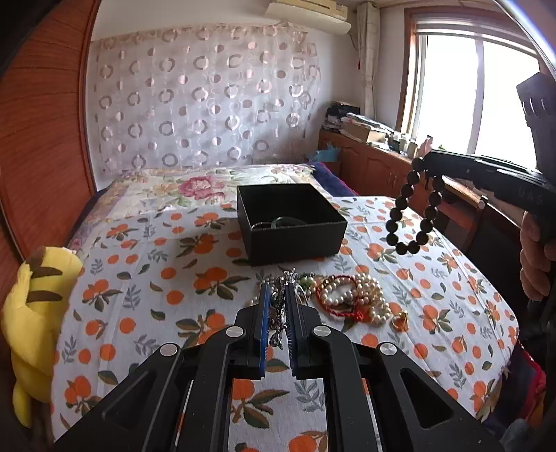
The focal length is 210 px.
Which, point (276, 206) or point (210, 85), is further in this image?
point (210, 85)

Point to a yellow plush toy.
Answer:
(31, 313)

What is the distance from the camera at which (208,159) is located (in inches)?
77.76

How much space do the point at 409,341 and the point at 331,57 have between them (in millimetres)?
2584

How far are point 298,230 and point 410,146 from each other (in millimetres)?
1788

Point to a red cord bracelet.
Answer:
(351, 303)

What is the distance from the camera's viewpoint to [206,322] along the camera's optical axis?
196 millimetres

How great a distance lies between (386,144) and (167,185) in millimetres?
1776

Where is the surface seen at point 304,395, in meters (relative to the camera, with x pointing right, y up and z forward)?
(0.023, -0.135, 0.145)

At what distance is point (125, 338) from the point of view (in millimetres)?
159

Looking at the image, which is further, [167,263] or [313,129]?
[313,129]

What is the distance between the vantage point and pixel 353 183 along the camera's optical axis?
1840 millimetres

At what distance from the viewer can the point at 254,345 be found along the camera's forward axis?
71mm

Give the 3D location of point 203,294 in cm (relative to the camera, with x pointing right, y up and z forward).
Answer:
(-8.4, -6.5, 22.5)

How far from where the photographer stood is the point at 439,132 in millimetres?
1335

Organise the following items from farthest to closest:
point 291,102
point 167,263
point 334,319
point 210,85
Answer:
1. point 291,102
2. point 210,85
3. point 167,263
4. point 334,319

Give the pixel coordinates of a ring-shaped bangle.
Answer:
(278, 223)

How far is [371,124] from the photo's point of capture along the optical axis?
60.77 inches

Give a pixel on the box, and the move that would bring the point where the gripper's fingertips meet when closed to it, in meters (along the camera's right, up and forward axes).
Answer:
(296, 240), offset (0.024, 0.030, 0.130)

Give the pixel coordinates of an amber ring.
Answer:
(400, 318)

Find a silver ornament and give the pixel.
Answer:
[278, 313]

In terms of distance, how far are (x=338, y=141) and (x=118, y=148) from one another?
2.20 m

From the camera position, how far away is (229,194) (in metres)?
1.06
